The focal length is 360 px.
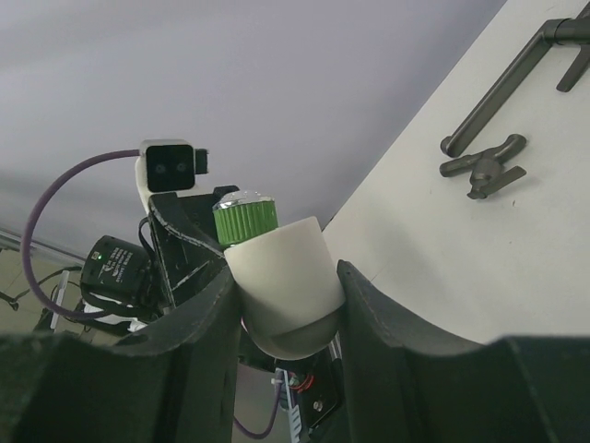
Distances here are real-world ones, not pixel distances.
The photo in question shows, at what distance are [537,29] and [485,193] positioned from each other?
0.219 m

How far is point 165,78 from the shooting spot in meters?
0.607

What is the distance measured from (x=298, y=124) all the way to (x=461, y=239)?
38.2 centimetres

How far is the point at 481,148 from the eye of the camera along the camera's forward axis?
460 millimetres

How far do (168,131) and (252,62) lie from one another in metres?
0.196

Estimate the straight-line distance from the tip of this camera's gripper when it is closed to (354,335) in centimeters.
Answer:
5.5

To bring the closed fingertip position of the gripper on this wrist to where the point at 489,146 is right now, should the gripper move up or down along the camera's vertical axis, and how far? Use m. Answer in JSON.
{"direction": "up", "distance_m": 0.118}

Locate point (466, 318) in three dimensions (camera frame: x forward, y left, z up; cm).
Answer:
(37.6, -18.0, -9.8)

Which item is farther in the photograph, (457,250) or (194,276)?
(457,250)

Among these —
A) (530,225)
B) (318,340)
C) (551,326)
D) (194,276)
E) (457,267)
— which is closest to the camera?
(318,340)

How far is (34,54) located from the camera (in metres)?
0.565

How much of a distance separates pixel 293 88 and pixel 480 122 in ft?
1.061

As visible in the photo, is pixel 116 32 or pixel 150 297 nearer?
pixel 150 297

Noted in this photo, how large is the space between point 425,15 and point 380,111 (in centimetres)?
17.2

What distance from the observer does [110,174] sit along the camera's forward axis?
0.685 meters

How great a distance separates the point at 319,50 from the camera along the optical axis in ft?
2.027

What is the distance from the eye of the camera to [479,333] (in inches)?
14.06

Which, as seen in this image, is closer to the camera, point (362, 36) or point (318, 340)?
point (318, 340)

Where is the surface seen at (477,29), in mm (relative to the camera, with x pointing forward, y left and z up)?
(633, -324, 348)

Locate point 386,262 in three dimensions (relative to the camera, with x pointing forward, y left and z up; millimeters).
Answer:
(522, -132, -53)

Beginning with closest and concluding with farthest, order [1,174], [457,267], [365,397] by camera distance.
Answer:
[365,397] → [457,267] → [1,174]

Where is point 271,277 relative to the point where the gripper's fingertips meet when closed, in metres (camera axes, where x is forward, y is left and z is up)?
(-0.030, 0.007, 0.001)

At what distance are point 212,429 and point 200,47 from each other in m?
0.627

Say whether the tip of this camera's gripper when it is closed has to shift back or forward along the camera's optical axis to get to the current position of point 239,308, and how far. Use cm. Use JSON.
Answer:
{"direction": "back", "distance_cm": 3.7}

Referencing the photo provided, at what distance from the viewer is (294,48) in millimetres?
610

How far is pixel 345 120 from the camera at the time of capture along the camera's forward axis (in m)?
0.691

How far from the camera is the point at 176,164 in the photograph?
1.006ft
